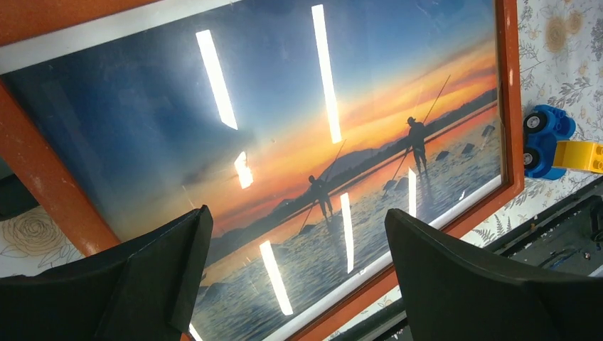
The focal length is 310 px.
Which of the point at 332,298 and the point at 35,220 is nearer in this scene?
the point at 35,220

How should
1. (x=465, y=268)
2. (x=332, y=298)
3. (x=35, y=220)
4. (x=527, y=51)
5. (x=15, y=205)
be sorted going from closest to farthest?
(x=465, y=268) < (x=15, y=205) < (x=35, y=220) < (x=332, y=298) < (x=527, y=51)

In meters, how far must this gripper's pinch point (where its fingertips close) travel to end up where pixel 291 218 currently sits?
0.116

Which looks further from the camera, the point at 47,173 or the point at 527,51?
the point at 527,51

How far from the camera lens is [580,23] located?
1.374 ft

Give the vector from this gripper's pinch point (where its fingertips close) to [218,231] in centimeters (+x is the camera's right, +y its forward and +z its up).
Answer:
(-6.3, 8.7, -2.6)

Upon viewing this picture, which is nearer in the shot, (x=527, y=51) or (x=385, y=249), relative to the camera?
(x=385, y=249)

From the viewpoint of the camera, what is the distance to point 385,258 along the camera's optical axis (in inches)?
12.91

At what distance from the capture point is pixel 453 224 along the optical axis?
35.8cm

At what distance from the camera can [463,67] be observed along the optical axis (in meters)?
0.306

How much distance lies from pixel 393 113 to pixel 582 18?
1.201 ft

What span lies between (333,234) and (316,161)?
0.076 m

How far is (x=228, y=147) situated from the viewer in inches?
8.84

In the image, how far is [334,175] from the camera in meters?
0.272

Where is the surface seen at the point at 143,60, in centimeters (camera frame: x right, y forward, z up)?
(-10.1, 19.3, 7.2)

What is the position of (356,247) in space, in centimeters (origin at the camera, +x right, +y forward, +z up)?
(5.4, 30.6, -7.4)

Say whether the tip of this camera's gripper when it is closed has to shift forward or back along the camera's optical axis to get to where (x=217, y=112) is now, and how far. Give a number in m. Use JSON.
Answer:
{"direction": "forward", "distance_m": 0.067}

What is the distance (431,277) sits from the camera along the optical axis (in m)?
0.098

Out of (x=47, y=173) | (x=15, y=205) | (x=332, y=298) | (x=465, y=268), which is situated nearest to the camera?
(x=465, y=268)

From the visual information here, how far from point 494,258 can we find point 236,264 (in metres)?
0.204

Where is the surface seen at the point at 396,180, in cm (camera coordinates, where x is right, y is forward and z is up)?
(9.4, 30.8, -0.7)

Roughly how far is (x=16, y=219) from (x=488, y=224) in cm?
49.0

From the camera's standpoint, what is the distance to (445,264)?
0.088m

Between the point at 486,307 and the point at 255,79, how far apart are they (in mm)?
198

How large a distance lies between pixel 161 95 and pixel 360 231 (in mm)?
213

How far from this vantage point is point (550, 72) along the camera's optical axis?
1.347 feet

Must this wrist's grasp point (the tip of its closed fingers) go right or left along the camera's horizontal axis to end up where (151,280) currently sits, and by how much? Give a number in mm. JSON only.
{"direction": "left", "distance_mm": 43}
